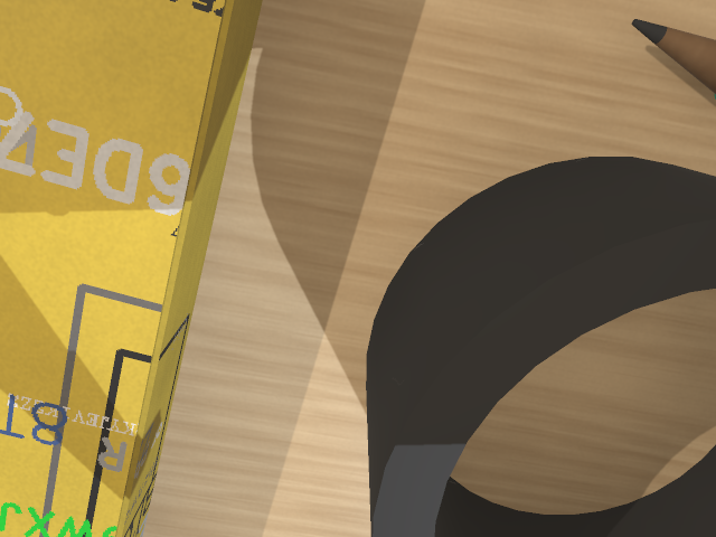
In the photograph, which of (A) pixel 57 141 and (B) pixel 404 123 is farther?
(B) pixel 404 123

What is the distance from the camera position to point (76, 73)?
0.272ft

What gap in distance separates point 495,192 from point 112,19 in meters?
0.07

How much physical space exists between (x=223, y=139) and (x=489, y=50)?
50mm

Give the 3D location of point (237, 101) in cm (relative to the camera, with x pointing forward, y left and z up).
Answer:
(10.4, 2.2, 3.0)

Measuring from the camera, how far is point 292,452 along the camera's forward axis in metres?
0.13

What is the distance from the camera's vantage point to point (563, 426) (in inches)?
5.07

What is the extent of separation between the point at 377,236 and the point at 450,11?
0.04 m

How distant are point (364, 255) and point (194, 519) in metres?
0.08

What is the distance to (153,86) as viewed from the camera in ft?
0.27

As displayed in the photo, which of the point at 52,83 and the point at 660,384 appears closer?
the point at 52,83

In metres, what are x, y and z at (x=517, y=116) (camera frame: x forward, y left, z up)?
(0.108, -0.030, 0.028)

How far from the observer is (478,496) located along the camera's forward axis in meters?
0.13

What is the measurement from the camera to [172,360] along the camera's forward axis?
0.368ft

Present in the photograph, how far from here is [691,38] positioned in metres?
0.10

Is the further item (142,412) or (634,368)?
(634,368)

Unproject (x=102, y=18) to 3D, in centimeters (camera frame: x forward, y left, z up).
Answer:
(8.1, 3.6, 3.5)

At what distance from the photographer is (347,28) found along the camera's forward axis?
103 mm

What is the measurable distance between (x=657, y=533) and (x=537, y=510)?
0.03 m

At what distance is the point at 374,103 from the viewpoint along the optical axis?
10.7cm

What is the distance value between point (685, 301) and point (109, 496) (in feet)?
0.39
